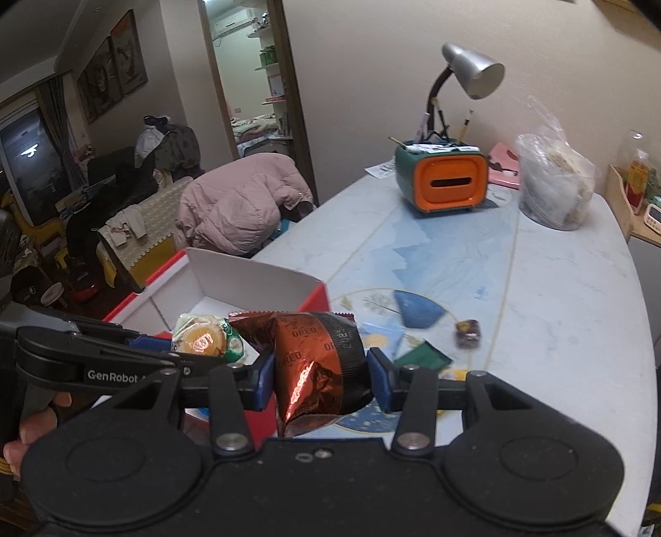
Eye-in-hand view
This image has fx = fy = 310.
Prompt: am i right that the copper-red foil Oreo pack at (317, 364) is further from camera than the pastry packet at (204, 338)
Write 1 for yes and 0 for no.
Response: 0

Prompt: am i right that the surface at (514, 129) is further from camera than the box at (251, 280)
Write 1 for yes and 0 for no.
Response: 1

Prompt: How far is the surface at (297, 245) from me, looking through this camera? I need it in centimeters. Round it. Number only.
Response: 65

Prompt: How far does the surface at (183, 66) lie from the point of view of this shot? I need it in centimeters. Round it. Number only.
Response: 154

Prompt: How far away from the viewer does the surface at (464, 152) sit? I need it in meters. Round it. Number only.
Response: 0.57

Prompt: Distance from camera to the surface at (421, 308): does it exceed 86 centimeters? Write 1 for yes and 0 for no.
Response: 0

